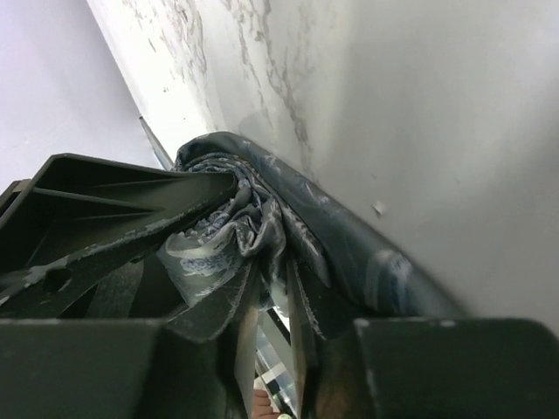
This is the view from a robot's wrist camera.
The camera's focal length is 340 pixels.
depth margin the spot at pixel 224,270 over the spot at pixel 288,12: 40 millimeters
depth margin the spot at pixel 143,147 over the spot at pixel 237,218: 566 millimeters
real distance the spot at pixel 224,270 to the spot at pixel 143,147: 653 millimeters
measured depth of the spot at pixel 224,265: 127 millimeters
